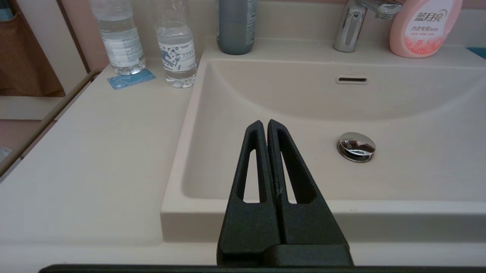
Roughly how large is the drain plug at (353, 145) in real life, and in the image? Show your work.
Real span ≈ 6.4 cm
Edge pixels: (339, 138), (372, 155)
Span in pixels = √((372 - 339)² + (155 - 138)²) = 37 px
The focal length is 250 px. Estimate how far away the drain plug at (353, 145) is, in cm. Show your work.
Distance = focal length · real span / span in pixels = 250 · 6.4 / 37 = 43.2 cm
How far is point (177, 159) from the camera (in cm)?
24.9
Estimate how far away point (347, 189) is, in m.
0.394
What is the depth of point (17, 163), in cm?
35.3
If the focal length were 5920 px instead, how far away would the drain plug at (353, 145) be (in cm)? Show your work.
Distance = focal length · real span / span in pixels = 5920 · 6.4 / 37 = 1024.0 cm
